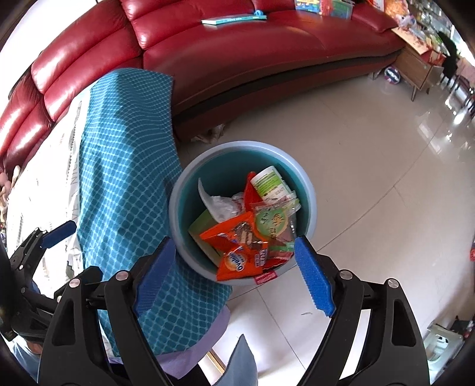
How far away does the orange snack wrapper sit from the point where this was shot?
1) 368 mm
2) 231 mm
2) 231 mm
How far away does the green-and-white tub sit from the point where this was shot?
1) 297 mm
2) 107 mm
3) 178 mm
1) 297 mm
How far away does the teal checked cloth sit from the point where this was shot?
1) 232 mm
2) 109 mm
1) 232 mm
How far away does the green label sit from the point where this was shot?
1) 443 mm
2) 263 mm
2) 263 mm
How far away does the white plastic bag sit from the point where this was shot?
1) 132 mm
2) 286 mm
2) 286 mm
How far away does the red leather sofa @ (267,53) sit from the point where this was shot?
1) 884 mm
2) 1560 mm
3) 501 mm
3) 501 mm
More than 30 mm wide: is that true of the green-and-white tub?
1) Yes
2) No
1) Yes
